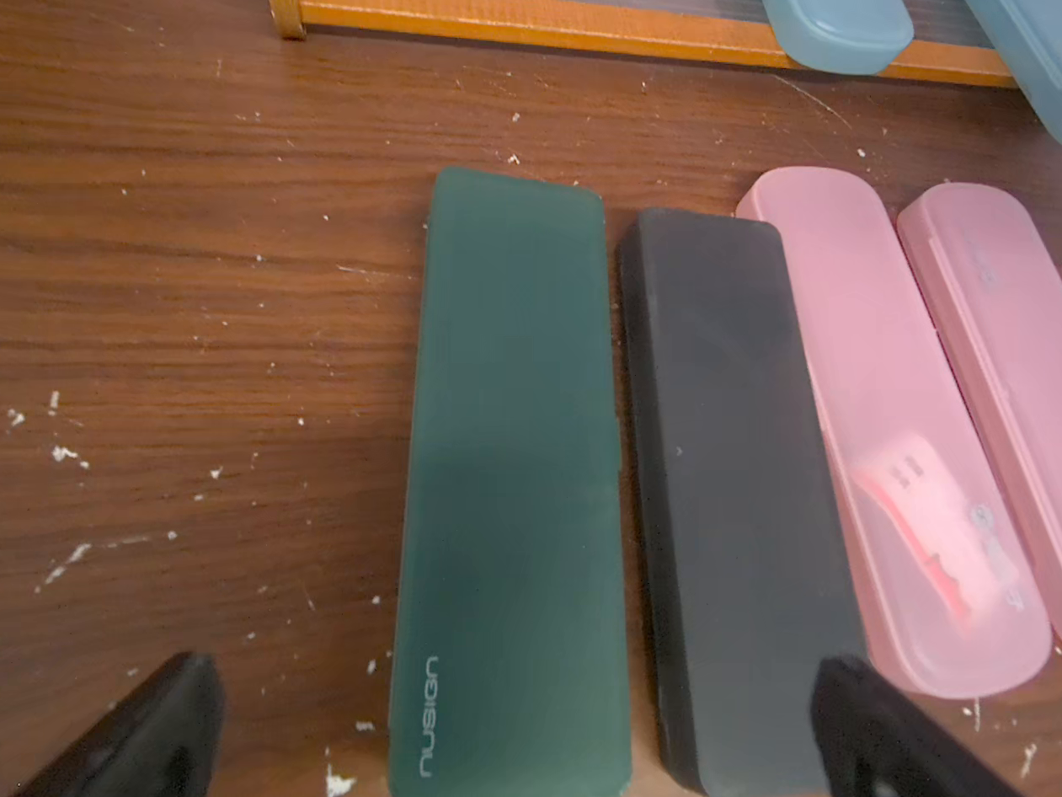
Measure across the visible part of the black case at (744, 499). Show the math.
Actual size: about 7.3 cm
Edge pixels: (641, 510), (833, 491)
Apparent size = sqrt((833 - 641)^2 + (510 - 491)^2) = 193 px
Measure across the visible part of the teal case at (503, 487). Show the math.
Actual size: about 6.8 cm
Edge pixels: (408, 487), (618, 487)
Apparent size = 618 - 408 = 210 px
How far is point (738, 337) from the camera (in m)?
0.224
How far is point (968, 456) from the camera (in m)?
0.241
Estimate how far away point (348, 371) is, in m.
0.211
